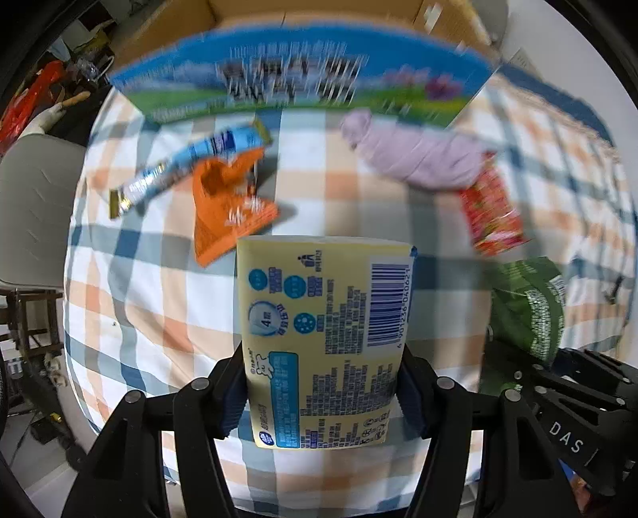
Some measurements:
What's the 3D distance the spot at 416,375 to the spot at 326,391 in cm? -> 3.5
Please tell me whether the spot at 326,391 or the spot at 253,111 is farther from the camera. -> spot at 253,111
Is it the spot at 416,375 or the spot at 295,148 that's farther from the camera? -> spot at 295,148
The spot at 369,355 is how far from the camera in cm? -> 8.6
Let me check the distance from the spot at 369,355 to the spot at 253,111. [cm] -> 23.8
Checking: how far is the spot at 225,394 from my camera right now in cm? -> 7.1
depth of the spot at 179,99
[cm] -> 15.2
